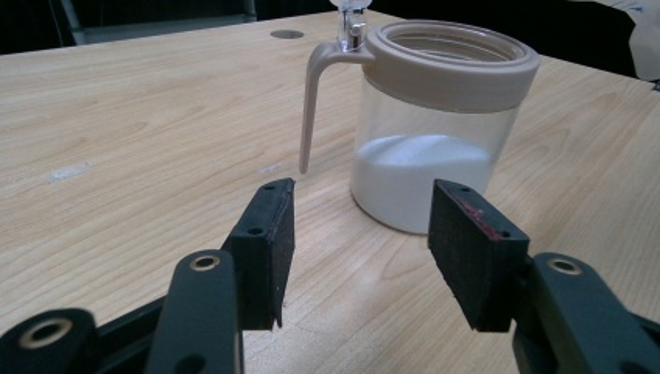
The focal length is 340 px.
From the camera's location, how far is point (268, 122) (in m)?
0.276

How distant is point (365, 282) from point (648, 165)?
0.255 metres

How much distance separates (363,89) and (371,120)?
0.016 meters

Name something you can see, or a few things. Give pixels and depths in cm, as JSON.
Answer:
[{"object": "jar", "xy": [436, 131], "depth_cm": 14.9}]

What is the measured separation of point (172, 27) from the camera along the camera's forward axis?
1.460 m

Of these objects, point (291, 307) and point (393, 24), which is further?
point (393, 24)

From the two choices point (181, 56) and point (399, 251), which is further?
point (181, 56)

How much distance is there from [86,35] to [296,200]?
1536 millimetres

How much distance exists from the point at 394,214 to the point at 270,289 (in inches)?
4.61

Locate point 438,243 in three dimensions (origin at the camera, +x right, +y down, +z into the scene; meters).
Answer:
(0.032, 0.016, 0.097)

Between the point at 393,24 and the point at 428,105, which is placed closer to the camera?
the point at 428,105

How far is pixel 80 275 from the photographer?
0.153m

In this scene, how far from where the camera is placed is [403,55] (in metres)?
0.135

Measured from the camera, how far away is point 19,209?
0.602 ft

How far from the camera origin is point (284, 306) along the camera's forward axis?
14.7 cm

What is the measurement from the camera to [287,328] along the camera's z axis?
0.139 metres

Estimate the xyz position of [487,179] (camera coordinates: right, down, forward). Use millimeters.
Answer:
(84, -3, 178)

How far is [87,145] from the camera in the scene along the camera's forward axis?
23.5 cm
